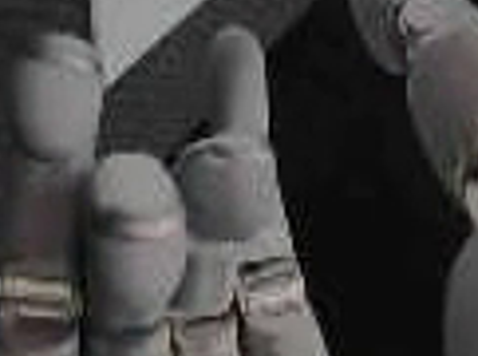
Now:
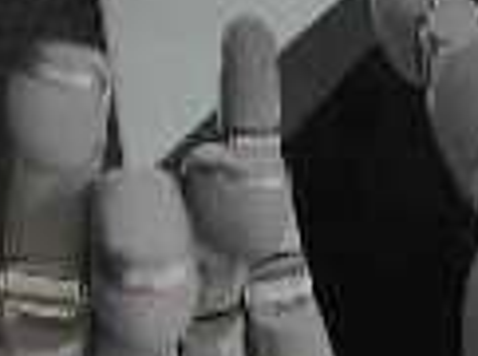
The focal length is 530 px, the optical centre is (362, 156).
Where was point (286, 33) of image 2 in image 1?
out of view
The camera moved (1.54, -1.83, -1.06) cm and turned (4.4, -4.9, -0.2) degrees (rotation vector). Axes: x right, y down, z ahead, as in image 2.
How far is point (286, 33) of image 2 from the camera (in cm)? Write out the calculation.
Same point in image 1: out of view, so can't triangulate
Depth by eye ≈ 33.6 cm
